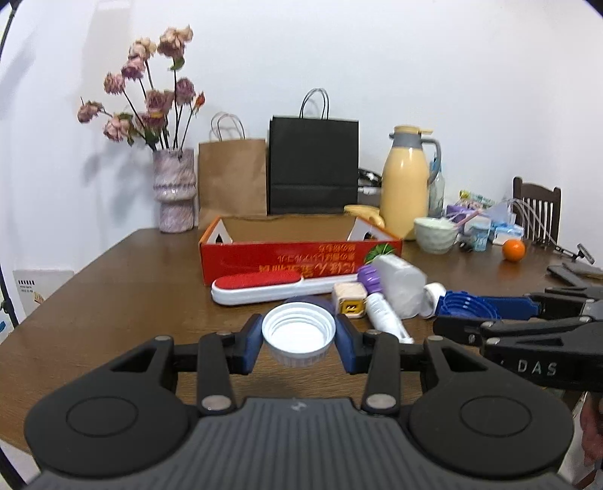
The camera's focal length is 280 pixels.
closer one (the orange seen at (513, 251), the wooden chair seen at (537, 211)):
The orange.
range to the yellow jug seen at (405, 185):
27.0 inches.
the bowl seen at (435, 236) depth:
23.2 inches.
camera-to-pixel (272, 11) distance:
26.7 inches.
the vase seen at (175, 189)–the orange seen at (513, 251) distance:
35.4 inches.
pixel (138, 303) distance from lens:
14.0 inches.
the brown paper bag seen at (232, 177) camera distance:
30.6 inches.
